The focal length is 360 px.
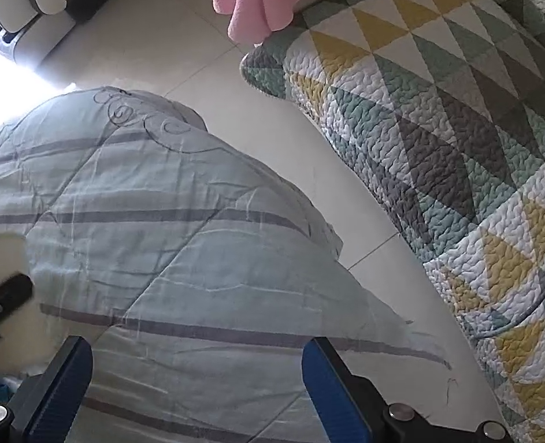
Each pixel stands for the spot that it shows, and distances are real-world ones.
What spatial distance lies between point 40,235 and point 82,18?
160.4cm

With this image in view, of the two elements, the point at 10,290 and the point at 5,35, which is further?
the point at 5,35

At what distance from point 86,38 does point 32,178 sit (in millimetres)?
1474

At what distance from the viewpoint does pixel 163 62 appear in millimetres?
1173

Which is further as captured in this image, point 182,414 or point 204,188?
point 204,188

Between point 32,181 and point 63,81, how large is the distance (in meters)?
1.37

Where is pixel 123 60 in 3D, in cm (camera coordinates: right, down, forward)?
(-55.3, -65.2, 122.0)

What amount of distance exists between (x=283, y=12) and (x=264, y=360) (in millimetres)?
609

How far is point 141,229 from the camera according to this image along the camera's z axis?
213 millimetres

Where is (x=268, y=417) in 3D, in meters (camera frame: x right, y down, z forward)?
(0.002, 0.105, 0.174)

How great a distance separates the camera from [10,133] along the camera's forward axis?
26.4 cm

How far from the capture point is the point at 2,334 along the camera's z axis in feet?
0.49

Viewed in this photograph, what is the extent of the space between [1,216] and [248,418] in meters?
0.26

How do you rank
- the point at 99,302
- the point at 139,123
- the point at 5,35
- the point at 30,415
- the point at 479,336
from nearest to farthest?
1. the point at 30,415
2. the point at 99,302
3. the point at 139,123
4. the point at 479,336
5. the point at 5,35

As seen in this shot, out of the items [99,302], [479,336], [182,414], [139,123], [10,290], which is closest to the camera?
[10,290]

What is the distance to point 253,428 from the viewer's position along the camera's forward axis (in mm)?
173

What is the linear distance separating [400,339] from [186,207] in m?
0.16

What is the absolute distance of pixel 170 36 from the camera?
1204mm

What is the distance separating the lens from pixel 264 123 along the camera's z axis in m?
1.02

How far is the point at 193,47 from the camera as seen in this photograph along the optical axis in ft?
3.82

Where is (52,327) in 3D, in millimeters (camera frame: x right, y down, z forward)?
(-153, 75, 208)

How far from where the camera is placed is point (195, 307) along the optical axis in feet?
0.64
